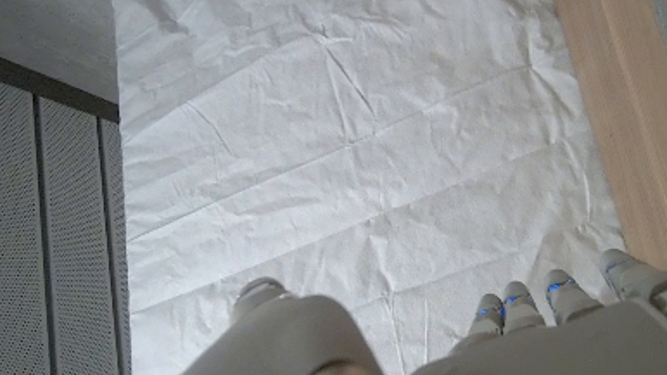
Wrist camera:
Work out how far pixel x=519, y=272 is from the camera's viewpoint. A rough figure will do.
46 centimetres
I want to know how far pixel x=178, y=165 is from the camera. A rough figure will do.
80 centimetres
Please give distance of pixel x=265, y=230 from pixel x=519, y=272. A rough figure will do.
41 centimetres
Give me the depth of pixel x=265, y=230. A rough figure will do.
67 centimetres
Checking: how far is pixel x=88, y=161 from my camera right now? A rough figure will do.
162 centimetres
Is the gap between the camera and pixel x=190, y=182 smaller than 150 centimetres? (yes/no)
Yes
